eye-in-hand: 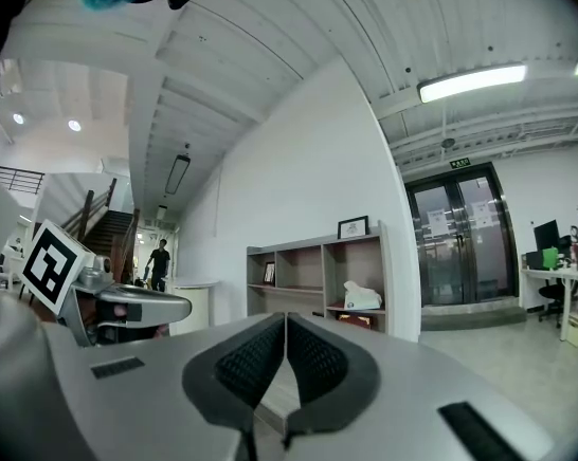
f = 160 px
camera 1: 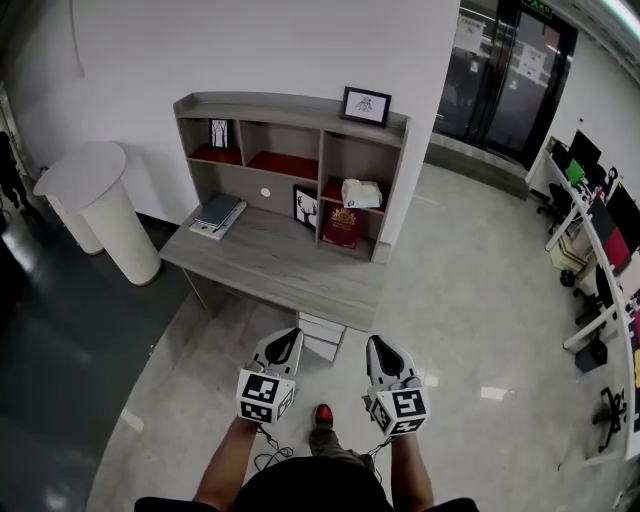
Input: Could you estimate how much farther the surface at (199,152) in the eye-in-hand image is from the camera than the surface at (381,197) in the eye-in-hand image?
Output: Looks like 1.522 m.
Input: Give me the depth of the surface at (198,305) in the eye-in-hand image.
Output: It's about 1.157 m away.
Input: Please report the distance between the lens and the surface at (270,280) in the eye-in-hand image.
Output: The camera is 1.021 m from the surface at (270,280) in the eye-in-hand image.
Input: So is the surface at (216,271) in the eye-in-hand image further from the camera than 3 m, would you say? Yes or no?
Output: no
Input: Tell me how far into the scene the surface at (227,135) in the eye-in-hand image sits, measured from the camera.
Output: That's 1.950 m.
